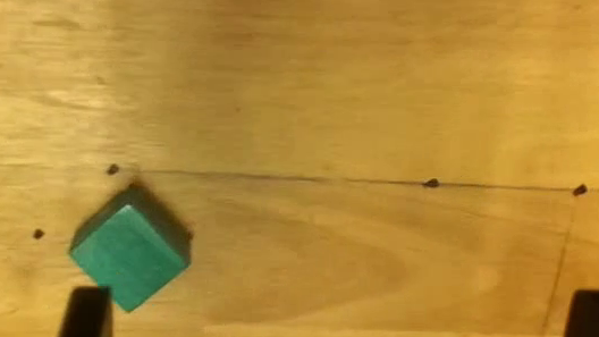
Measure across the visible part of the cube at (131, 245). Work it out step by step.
Actual size ≈ 4.5 cm
Opposite edges: (99, 209), (166, 285)
Size in the image = √((166 − 99)² + (285 − 209)²) = 101 px
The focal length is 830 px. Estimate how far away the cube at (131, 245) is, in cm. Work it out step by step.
Depth = focal length × actual size ÷ size in the image = 830 × 4.5 ÷ 101 = 37.0 cm
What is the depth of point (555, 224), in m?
0.39
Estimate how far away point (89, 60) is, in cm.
36.0
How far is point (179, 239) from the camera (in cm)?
37.8
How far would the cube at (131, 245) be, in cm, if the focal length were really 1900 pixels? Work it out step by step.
Depth = focal length × actual size ÷ size in the image = 1900 × 4.5 ÷ 101 = 84.7 cm
